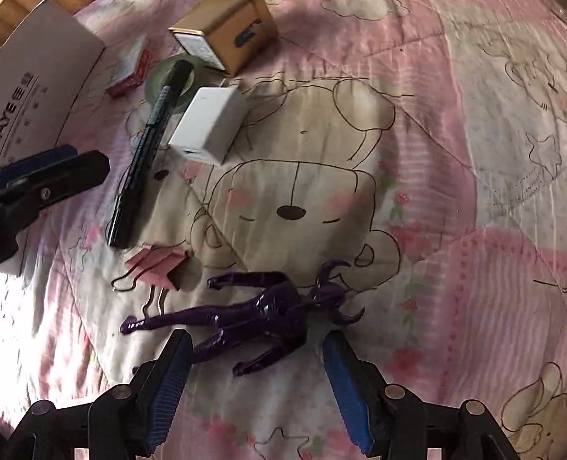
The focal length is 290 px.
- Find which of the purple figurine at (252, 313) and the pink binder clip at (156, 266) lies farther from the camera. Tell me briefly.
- The pink binder clip is the farther one.
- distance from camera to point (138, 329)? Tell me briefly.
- 13.8 cm, roughly.
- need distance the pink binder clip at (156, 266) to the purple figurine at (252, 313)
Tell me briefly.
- Estimated: 6.5 cm.
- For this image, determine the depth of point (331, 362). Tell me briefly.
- Around 9.9 cm.
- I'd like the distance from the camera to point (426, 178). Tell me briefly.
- That's 12.2 cm.
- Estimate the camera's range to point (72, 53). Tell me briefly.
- The depth is 22.1 cm.
